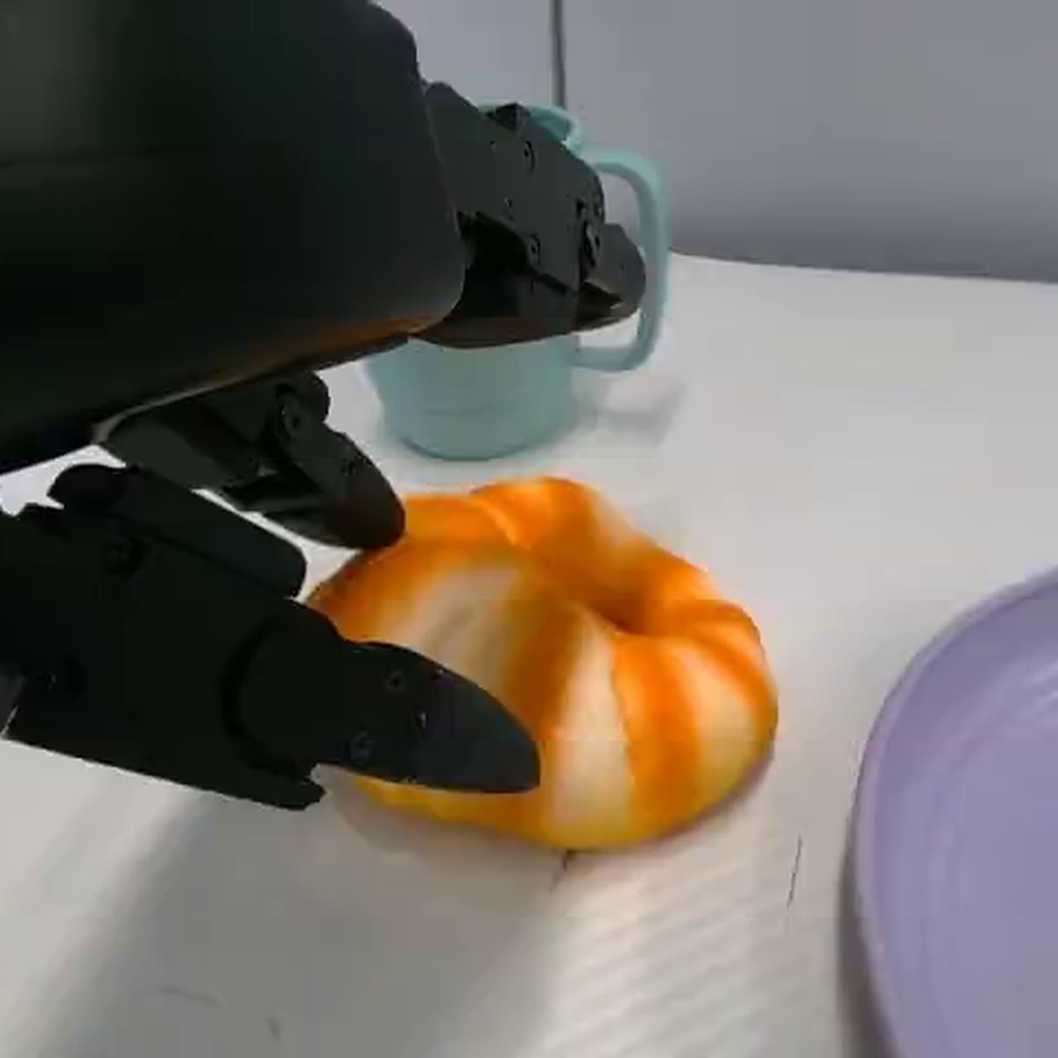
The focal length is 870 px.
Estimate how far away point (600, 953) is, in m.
0.167
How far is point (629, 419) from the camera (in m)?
0.316
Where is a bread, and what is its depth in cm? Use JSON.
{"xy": [571, 660], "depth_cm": 17.1}
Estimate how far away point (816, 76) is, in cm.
37.9
